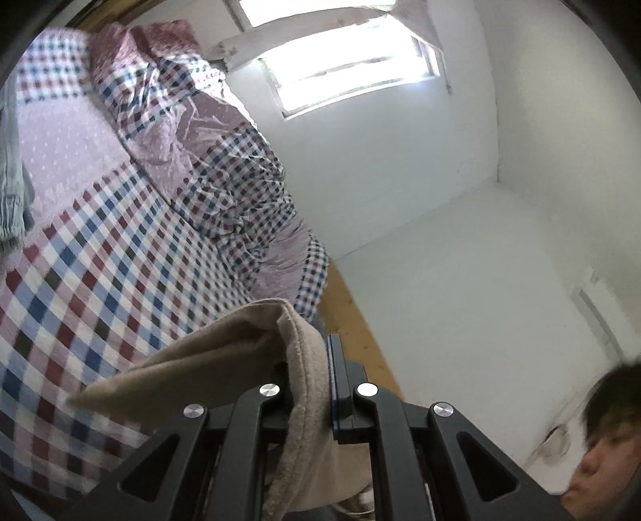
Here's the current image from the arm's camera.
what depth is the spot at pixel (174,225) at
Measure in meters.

~0.608 meters.

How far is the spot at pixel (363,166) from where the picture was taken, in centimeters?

~153.8 centimeters.

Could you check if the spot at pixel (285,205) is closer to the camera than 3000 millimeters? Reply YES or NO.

YES.

